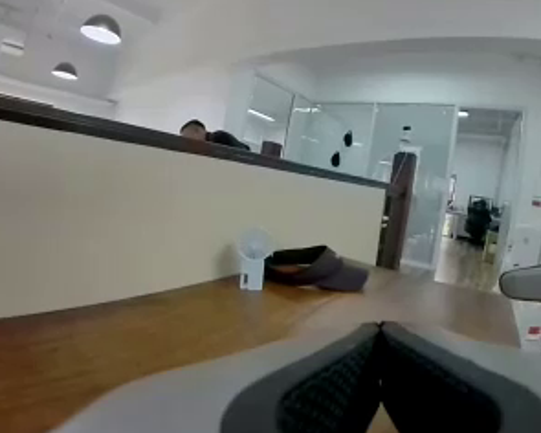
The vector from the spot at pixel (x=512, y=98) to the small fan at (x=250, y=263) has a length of 3.76 meters.
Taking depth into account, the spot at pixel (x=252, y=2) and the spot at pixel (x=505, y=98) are 3.40 meters apart.
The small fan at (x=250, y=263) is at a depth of 0.58 meters.
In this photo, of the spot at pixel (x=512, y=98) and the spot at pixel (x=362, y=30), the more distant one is the spot at pixel (x=512, y=98).
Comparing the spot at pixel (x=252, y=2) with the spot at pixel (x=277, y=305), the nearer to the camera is the spot at pixel (x=277, y=305).
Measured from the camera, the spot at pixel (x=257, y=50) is 2.78 meters away.
